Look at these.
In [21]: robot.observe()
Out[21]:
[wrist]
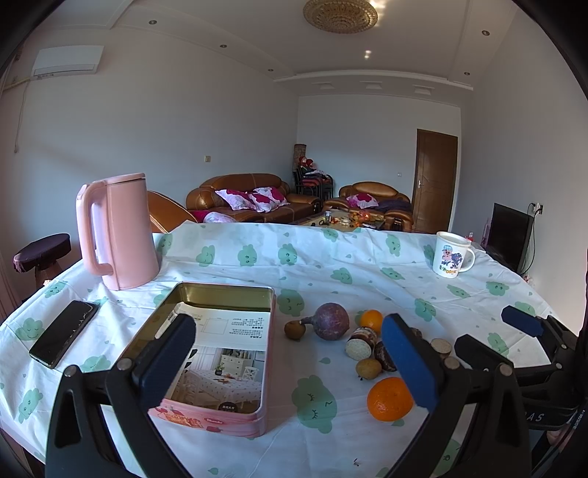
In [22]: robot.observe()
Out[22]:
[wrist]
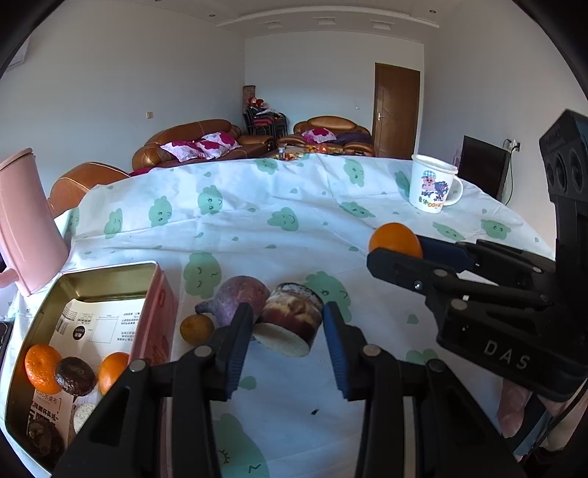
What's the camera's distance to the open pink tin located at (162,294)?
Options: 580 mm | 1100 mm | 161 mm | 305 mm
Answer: 161 mm
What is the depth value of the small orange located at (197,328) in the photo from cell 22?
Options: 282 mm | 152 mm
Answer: 152 mm
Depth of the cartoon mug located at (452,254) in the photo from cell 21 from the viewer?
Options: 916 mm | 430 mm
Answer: 430 mm
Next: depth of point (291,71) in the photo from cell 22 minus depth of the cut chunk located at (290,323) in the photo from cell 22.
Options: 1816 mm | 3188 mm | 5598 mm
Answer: 3188 mm
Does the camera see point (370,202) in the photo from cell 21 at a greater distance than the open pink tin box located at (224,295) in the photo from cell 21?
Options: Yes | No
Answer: Yes
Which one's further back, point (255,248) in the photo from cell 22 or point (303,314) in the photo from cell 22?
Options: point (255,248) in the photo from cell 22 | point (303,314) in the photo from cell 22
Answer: point (255,248) in the photo from cell 22
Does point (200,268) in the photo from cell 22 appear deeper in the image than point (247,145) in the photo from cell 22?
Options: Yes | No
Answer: No
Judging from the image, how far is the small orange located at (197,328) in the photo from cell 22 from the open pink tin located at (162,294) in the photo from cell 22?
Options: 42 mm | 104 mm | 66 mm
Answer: 42 mm
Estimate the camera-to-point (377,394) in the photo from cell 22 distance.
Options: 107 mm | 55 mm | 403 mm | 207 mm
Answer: 55 mm
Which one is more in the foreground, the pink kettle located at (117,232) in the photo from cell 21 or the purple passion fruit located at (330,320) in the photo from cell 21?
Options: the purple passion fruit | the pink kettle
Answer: the purple passion fruit
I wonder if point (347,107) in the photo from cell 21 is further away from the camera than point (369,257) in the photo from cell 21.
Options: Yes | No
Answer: Yes
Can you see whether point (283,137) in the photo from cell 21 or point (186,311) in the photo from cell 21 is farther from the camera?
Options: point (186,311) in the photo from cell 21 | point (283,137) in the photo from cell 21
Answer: point (283,137) in the photo from cell 21
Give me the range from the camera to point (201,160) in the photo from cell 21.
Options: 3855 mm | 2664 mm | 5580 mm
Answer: 2664 mm
